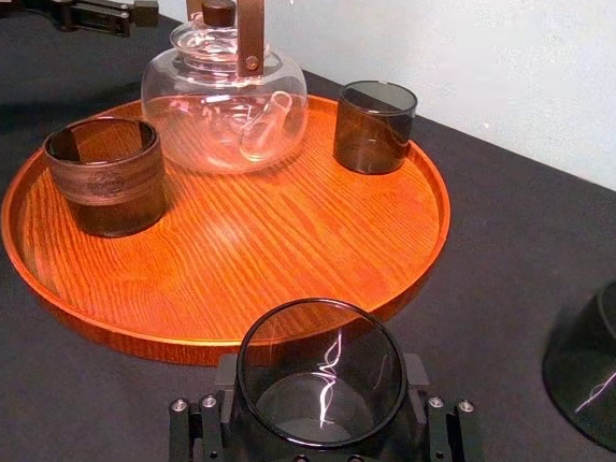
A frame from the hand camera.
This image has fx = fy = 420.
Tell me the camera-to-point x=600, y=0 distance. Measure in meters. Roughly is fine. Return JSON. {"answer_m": 0.34}
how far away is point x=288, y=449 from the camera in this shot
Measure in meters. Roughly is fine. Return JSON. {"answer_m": 0.15}
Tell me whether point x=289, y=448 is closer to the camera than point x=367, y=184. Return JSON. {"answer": true}
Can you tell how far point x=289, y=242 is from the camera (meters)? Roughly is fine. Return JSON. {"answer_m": 0.30}
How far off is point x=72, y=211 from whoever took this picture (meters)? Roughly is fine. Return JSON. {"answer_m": 0.28}
